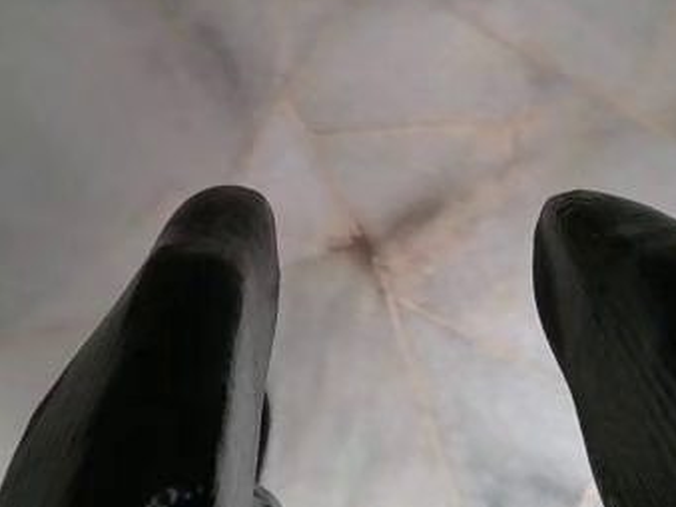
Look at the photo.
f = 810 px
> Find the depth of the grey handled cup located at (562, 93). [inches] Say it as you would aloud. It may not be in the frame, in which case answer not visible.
not visible
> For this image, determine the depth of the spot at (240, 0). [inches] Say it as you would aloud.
Twenty-six inches
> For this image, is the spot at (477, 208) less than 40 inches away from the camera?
Yes
